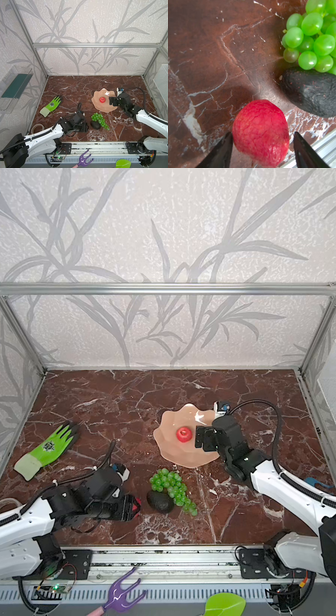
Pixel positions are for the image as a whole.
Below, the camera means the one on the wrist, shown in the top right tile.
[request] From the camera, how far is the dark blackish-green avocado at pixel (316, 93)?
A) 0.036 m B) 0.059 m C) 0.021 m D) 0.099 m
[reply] D) 0.099 m
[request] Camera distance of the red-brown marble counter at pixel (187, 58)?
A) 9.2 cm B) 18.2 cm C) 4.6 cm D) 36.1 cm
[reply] A) 9.2 cm
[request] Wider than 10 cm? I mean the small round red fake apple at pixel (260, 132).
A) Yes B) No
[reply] B) No
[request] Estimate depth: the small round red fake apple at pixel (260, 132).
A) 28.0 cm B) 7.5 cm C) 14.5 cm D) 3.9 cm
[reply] B) 7.5 cm
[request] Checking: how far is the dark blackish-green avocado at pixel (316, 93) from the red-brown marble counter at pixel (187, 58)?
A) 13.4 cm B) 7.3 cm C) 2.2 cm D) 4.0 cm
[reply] A) 13.4 cm
